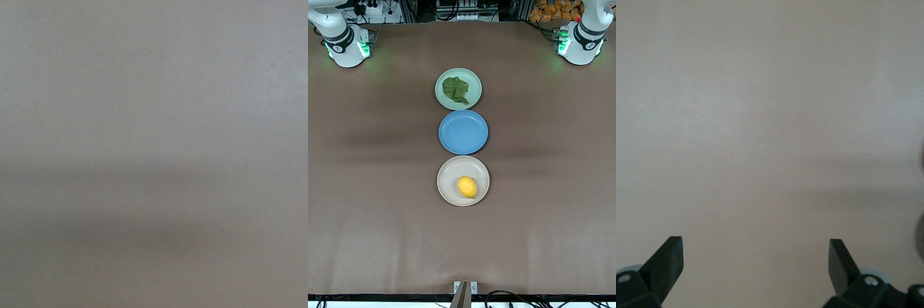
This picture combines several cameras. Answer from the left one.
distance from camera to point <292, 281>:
578 mm
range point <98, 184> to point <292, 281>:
306 mm
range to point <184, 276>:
608 mm
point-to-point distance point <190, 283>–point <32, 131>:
308 mm
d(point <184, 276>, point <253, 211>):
137 mm
